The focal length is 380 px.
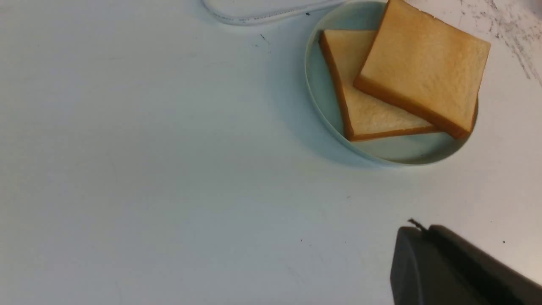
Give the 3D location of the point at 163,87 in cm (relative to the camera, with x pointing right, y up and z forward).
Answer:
(-9.7, 6.3, 34.0)

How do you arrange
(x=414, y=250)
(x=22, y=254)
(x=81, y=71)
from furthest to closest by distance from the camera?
(x=81, y=71) → (x=22, y=254) → (x=414, y=250)

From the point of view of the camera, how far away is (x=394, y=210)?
361 mm

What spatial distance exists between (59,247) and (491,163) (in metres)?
0.418

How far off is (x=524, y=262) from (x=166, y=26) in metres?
0.416

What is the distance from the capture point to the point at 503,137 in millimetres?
434

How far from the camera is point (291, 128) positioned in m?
0.360

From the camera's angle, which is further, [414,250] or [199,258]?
[199,258]

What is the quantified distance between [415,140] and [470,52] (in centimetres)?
10.8

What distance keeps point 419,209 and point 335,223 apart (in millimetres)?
91

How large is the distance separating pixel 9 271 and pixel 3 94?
13.7 centimetres

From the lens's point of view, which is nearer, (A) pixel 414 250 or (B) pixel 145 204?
(A) pixel 414 250

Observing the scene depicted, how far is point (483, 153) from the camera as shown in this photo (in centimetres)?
41.8

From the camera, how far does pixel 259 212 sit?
1.060ft

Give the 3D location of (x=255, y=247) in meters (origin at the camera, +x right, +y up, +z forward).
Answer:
(-0.014, -0.073, 0.311)

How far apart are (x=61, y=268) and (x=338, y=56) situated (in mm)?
293

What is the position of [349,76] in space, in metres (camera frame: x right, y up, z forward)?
(0.073, 0.078, 0.366)

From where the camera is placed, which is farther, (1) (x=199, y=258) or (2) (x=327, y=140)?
(2) (x=327, y=140)

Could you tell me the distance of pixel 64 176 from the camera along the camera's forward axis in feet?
0.953

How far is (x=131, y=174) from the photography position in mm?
305

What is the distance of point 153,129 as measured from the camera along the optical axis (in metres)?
0.323

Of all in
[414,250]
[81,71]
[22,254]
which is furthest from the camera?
[81,71]

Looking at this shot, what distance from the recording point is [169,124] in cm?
32.9
